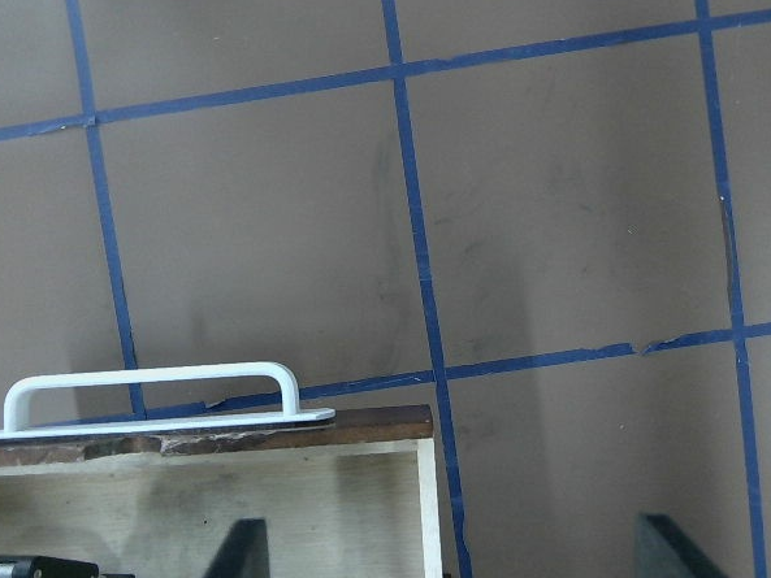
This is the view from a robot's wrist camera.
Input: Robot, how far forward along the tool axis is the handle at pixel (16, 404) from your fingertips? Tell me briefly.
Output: Something like 0.180 m.
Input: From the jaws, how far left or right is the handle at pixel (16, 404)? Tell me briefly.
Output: Around 0.234 m left.
